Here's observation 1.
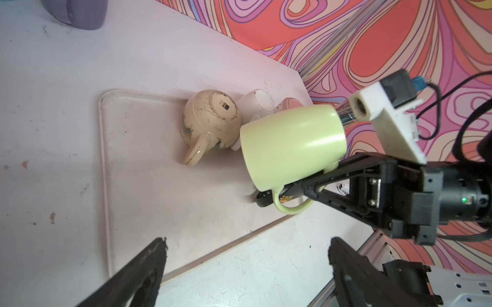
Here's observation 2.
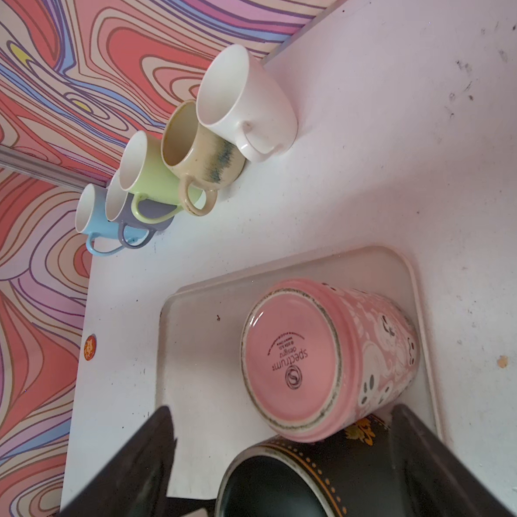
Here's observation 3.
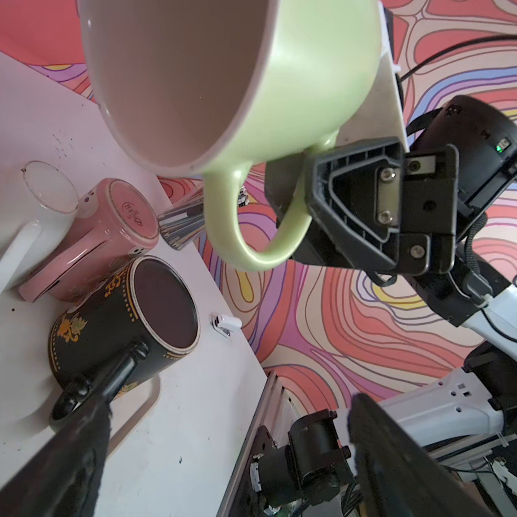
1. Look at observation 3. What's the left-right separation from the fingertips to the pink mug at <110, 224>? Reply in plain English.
4.4 inches to the left to line up with the pink mug at <110, 224>.
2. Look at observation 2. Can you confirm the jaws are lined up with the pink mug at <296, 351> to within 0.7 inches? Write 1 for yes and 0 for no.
0
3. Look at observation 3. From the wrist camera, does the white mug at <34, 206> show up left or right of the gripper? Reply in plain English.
It's left for the white mug at <34, 206>.
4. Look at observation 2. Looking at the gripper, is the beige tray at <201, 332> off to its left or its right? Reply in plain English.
Looks like left.
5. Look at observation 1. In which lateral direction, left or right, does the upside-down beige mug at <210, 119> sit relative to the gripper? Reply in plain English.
Pretty sure it's left.
